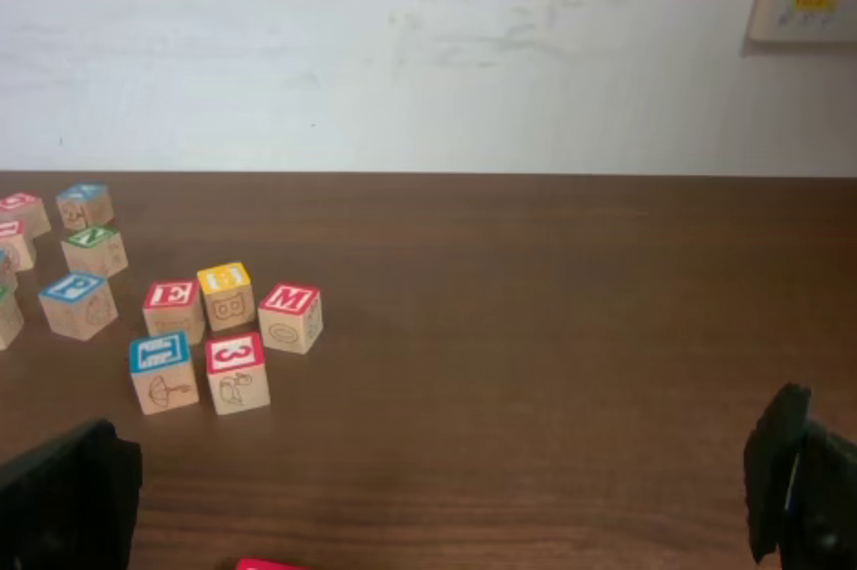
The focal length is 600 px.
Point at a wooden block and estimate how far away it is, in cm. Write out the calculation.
Location: (293, 306)
Opposite edges: (290, 284), (290, 349)
Apparent size = 349 - 284 = 65 px
True size: about 4.2 cm
Depth = focal length * true size / apparent size = 600 * 4.2 / 65 = 38.8 cm
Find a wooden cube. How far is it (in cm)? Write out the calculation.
Location: (163, 377)
Opposite edges: (155, 336), (169, 407)
Apparent size = sqrt((169 - 155)^2 + (407 - 336)^2) = 72 px
True size: about 4.1 cm
Depth = focal length * true size / apparent size = 600 * 4.1 / 72 = 34.2 cm
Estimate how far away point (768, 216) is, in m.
0.549
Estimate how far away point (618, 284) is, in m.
0.448
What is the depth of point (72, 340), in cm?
38.5
